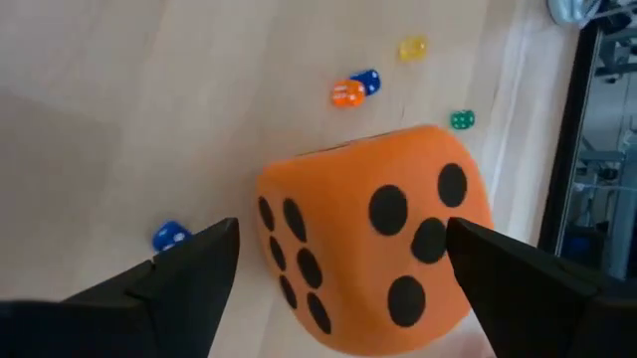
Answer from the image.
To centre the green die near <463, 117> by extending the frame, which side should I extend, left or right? Right
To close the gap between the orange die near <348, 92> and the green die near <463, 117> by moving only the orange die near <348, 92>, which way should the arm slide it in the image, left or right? Right
